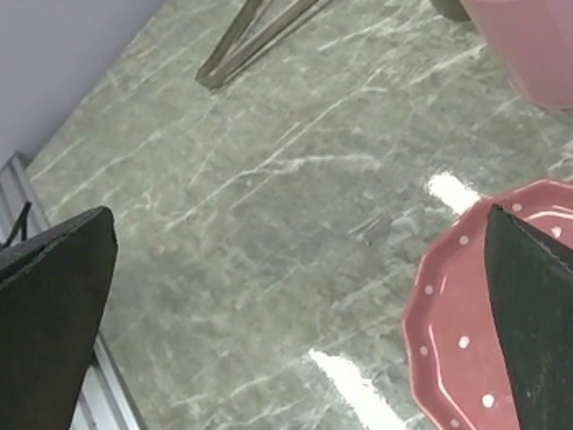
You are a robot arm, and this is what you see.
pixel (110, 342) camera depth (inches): 26
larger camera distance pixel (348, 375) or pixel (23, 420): pixel (348, 375)
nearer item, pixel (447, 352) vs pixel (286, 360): pixel (447, 352)
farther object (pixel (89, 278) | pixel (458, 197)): pixel (458, 197)
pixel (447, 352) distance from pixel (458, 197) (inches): 5
